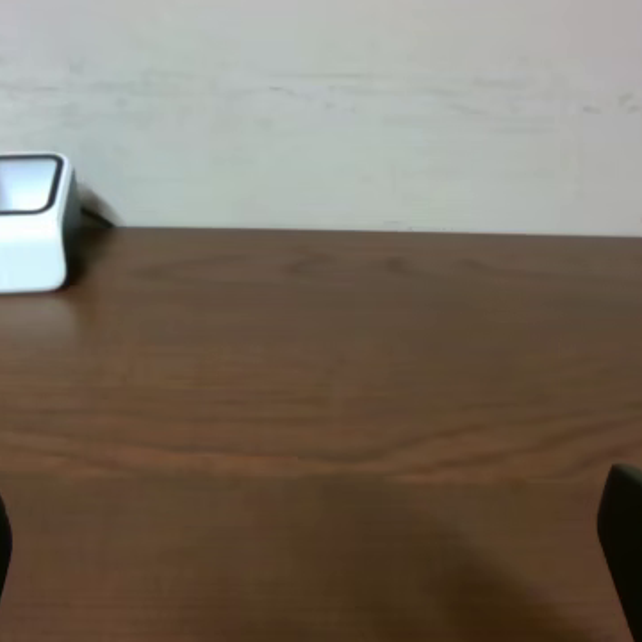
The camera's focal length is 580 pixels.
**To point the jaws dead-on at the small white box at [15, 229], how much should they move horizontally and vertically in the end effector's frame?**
Left by 8.7 inches, down by 2.1 inches.

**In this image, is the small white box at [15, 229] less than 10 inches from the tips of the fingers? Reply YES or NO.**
NO.

